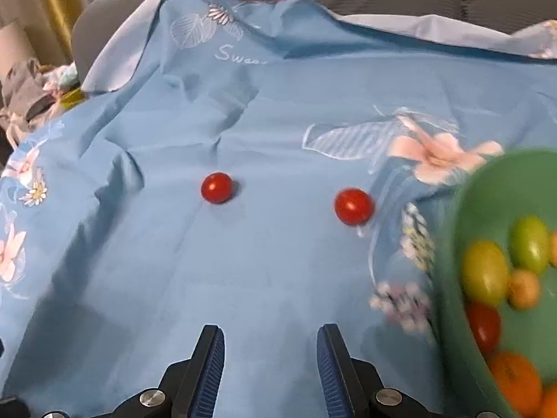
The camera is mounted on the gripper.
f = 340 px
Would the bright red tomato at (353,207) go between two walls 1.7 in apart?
Yes.
